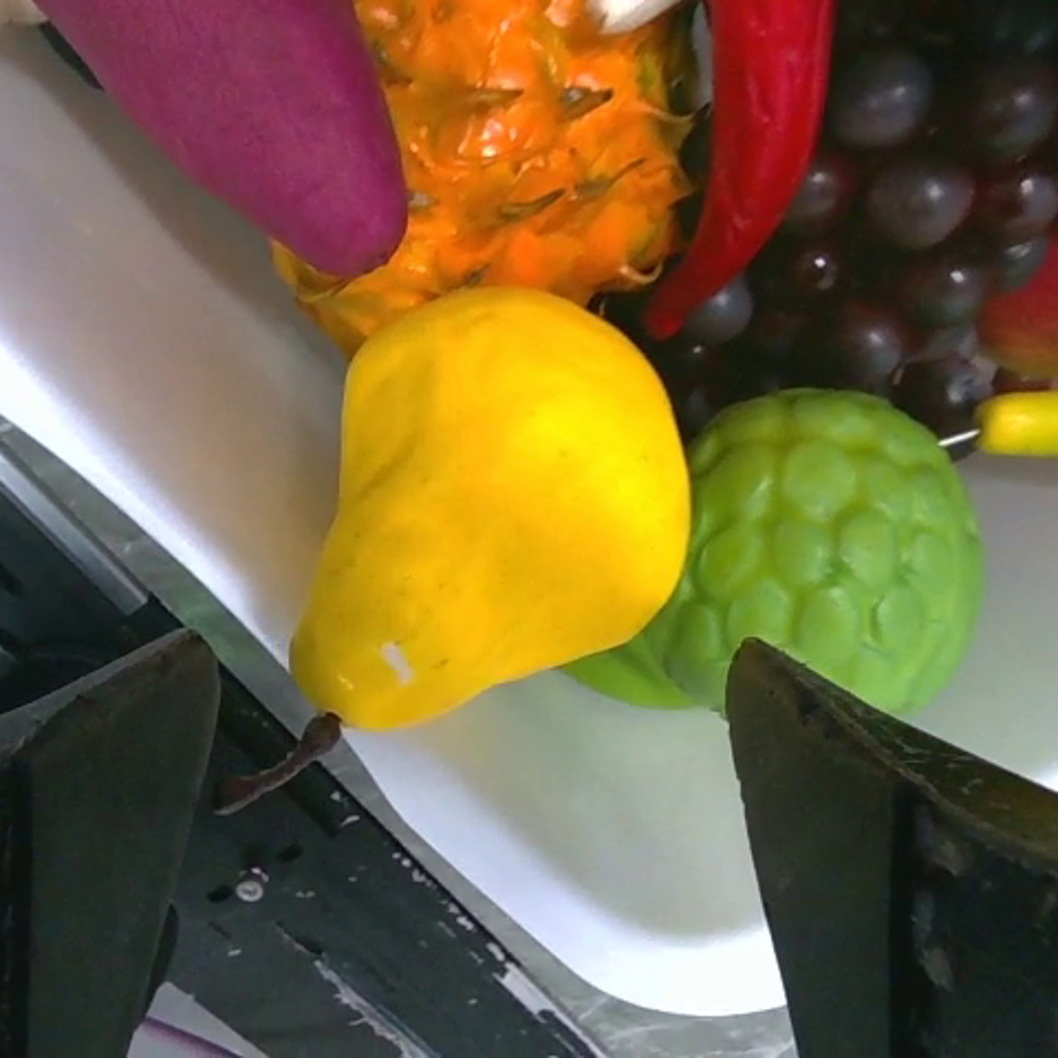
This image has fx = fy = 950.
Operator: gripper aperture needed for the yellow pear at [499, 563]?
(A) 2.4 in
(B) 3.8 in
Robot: (A) 2.4 in
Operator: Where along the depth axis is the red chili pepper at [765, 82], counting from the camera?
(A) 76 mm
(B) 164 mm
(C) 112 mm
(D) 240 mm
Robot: (B) 164 mm
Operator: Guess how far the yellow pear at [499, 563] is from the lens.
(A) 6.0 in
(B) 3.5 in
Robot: (A) 6.0 in
